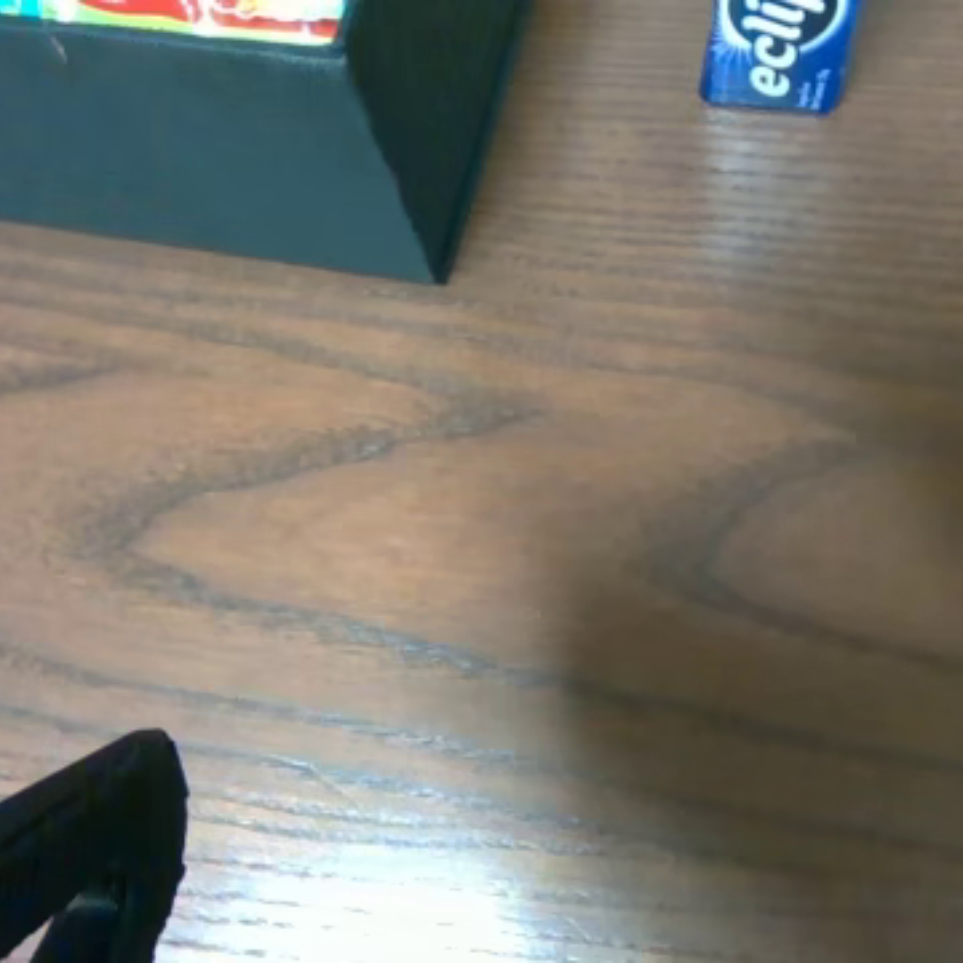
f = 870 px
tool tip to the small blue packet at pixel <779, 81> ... 20.4 centimeters
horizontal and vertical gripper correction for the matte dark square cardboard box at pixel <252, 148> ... Left by 7.5 centimeters / up by 5.8 centimeters
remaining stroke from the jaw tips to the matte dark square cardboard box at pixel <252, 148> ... 13.0 centimeters
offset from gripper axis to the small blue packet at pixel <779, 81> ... Right by 5.0 centimeters / up by 7.2 centimeters
